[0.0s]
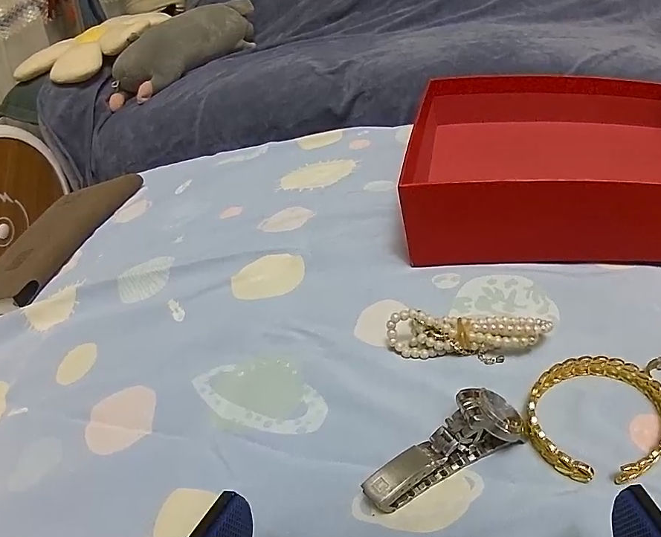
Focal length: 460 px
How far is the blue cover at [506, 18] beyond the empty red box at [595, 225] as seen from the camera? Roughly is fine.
Just about 74 cm.
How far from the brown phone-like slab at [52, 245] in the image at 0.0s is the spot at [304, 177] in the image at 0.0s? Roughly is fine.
Just about 26 cm.
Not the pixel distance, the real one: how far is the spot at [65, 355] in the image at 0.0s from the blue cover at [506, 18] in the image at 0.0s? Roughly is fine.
My estimate is 110 cm.
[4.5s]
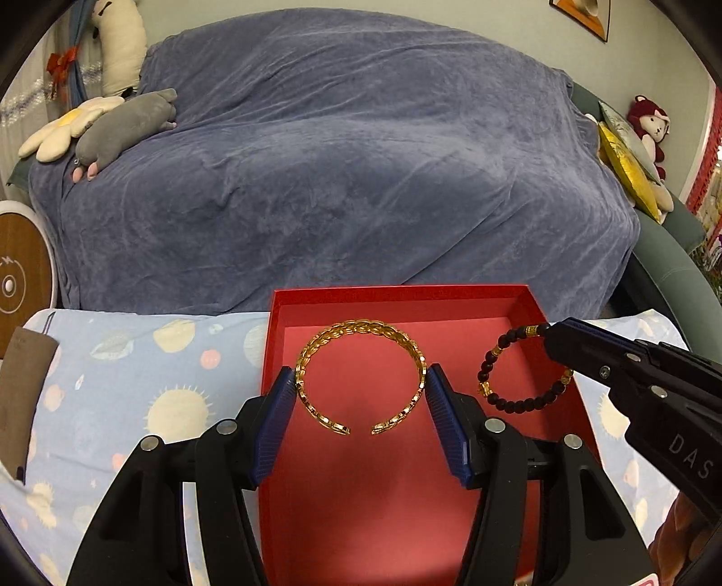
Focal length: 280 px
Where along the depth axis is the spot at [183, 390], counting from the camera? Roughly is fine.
20 cm, roughly.
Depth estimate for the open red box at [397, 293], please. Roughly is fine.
It's roughly 23 cm from the lens.
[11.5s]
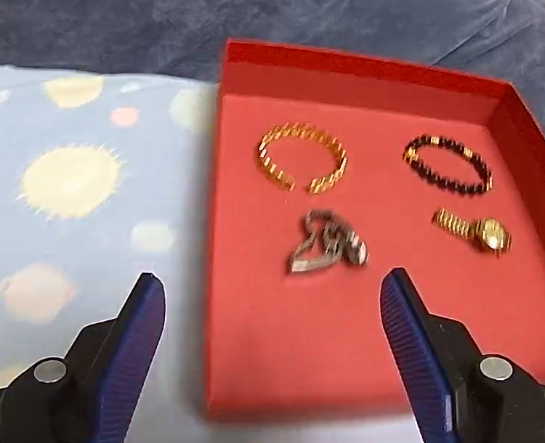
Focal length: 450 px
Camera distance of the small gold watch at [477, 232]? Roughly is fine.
The small gold watch at [477, 232] sits about 27 cm away.
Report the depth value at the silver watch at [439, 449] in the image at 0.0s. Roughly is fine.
15 cm, roughly.
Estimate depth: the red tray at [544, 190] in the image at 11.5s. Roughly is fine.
Depth: 29 cm.
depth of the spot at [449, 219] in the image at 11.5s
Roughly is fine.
About 29 cm from the camera.
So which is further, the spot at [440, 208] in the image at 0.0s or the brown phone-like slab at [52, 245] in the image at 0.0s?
The brown phone-like slab at [52, 245] in the image at 0.0s, I'd say.
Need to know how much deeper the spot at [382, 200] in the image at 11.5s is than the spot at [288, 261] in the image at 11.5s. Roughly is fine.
The spot at [382, 200] in the image at 11.5s sits 4 cm further back.
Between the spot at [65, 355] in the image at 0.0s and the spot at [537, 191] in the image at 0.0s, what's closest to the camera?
It's the spot at [537, 191] in the image at 0.0s.
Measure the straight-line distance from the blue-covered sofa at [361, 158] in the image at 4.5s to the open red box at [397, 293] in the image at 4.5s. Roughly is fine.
Estimated: 45 cm.
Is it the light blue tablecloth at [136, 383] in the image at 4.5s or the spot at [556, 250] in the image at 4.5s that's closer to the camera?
The light blue tablecloth at [136, 383] in the image at 4.5s, I think.
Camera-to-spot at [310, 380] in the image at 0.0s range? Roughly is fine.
Approximately 20 cm.
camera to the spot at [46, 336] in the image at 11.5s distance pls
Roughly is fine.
About 20 cm from the camera.
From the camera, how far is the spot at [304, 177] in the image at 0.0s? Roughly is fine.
It's roughly 38 cm from the lens.
